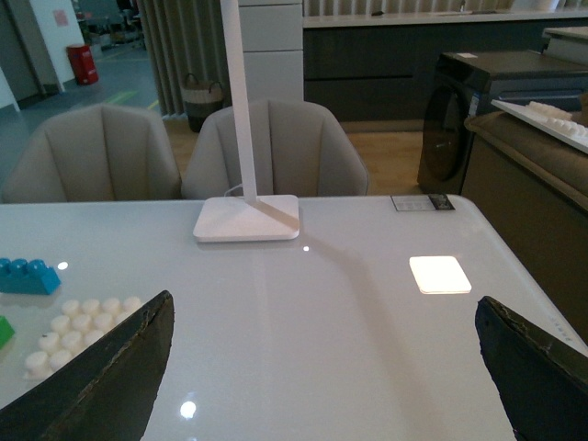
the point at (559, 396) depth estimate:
7.2 centimetres.
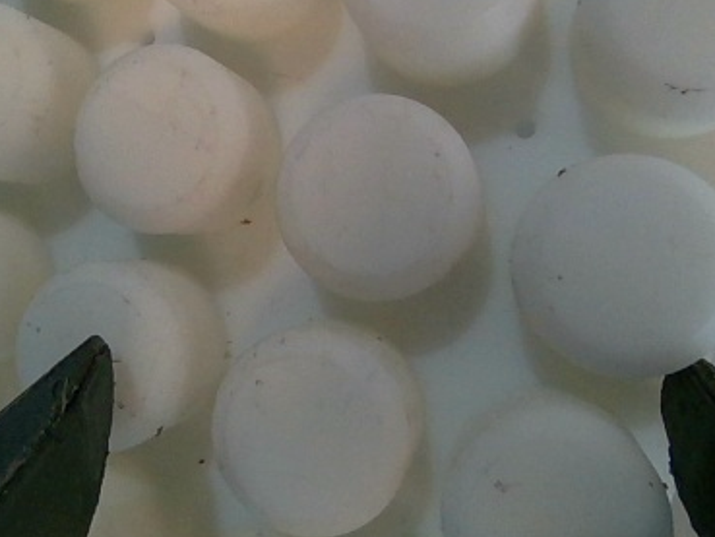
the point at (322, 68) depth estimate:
11.6 centimetres.
